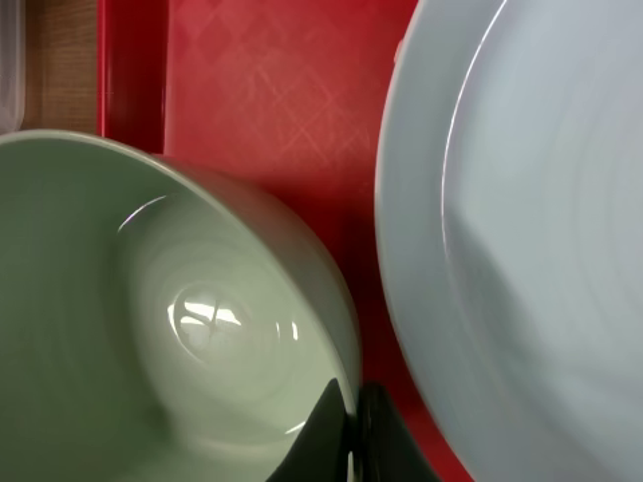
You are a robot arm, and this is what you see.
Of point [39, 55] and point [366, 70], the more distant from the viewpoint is point [39, 55].
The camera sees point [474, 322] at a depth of 104 mm.
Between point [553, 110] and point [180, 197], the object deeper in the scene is point [180, 197].
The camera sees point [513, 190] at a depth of 100 mm.
